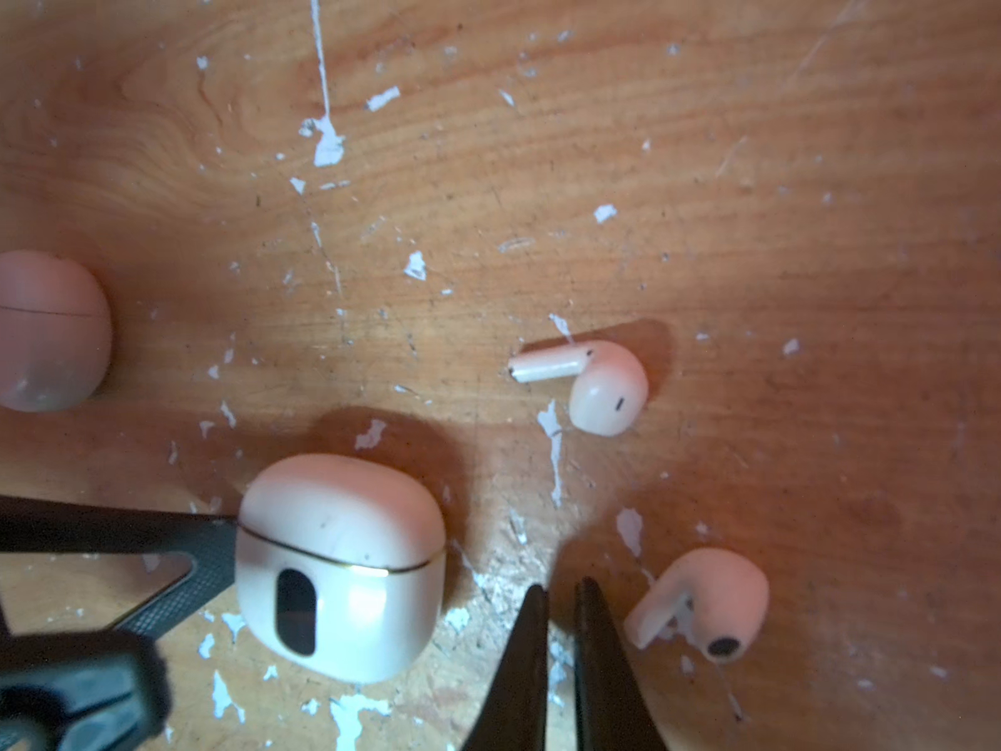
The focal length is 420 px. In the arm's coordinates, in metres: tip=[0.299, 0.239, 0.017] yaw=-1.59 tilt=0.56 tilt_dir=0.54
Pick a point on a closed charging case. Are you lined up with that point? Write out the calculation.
Closed charging case: pixel (341, 565)
Where the gripper would land: (572, 596)
Offset right in the picture ≈ -0.047 m
Offset up in the picture ≈ 0.008 m
Picture right, in the arm's axes = (cos(yaw), sin(yaw)) = (cos(-1.59), sin(-1.59)) = (-0.019, -1.000)
Picture up, in the arm's axes = (-sin(yaw), cos(yaw)) = (1.000, -0.019)
Move = offset right × picture right + offset up × picture up = -0.047 × (-0.019, -1.000) + 0.008 × (1.000, -0.019) = (0.009, 0.047) m
Goal = tip + move = (0.299, 0.239) + (0.009, 0.047) = (0.308, 0.286) m
Length of the move = √(0.009² + 0.047²) = 0.048 m
Lined up (within 0.02 m)? 0.048 ≥ 0.02, so no
